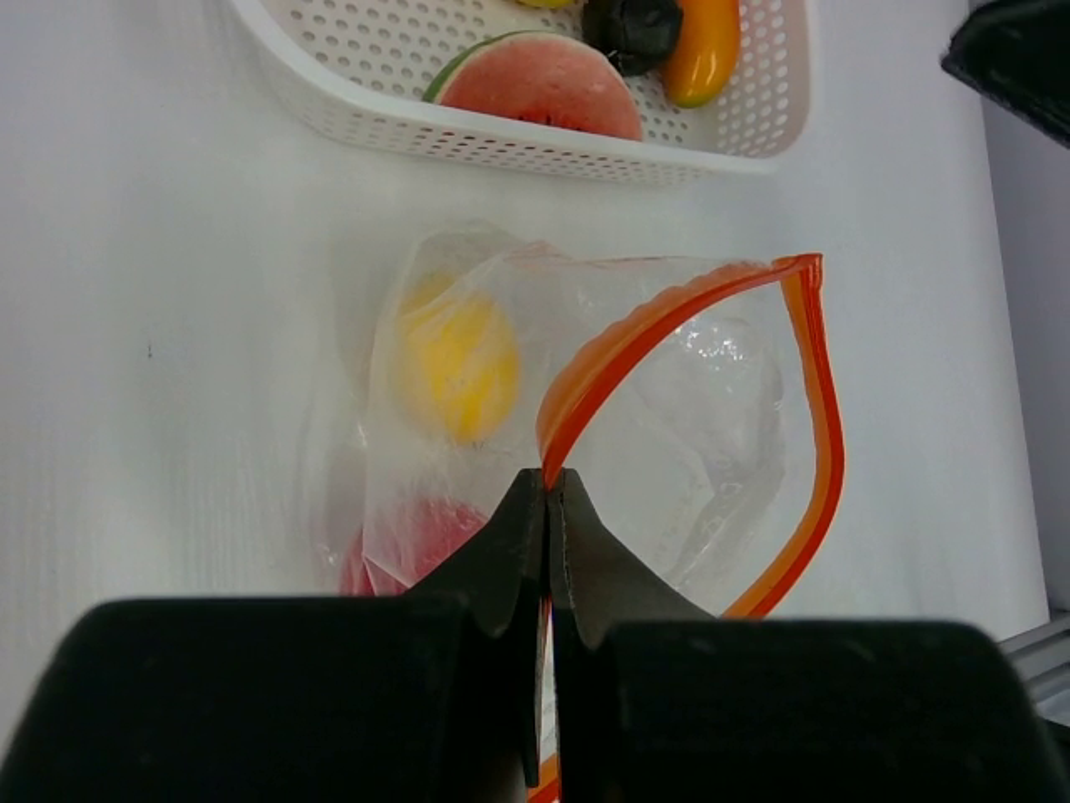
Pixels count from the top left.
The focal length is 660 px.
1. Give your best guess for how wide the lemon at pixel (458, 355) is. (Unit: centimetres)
approximately 6.1 cm
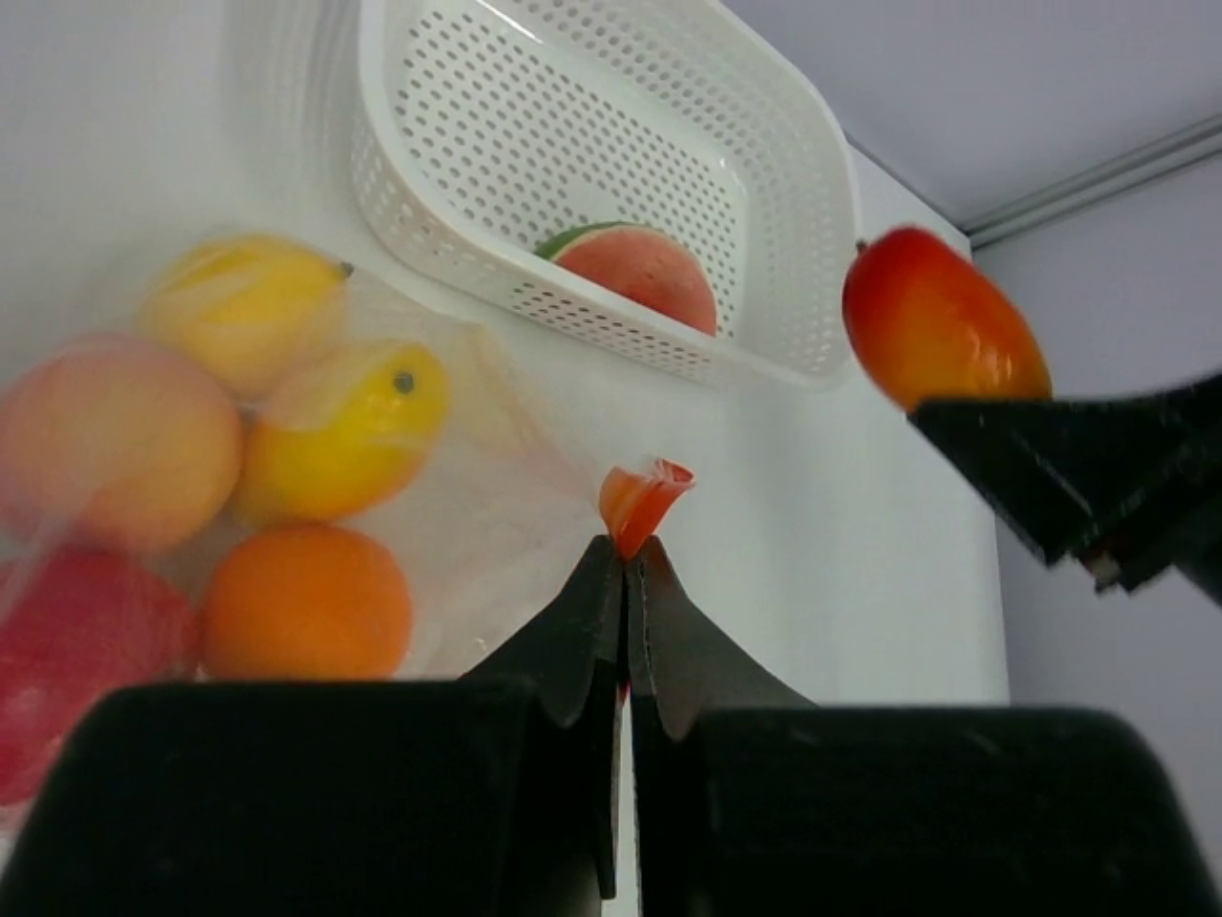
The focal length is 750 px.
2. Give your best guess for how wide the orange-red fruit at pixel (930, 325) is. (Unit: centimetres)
approximately 8.2 cm
